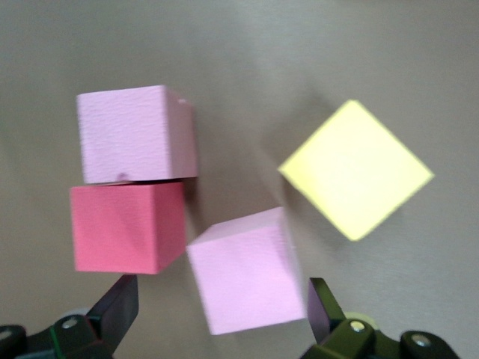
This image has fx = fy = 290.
Is the pink block near column 137, row 134's pixel column index in the image lower than the yellow block near column 355, row 171's? Yes
Sliding a ruler held flat across the picture from its bottom edge upward, which of the pink block near column 137, row 134 or the pinkish block near column 129, row 226 does the ruler reach first? The pinkish block
After a 90-degree clockwise rotation of the image, is the yellow block near column 355, row 171 positioned above or below the pink block near column 137, row 134? Below
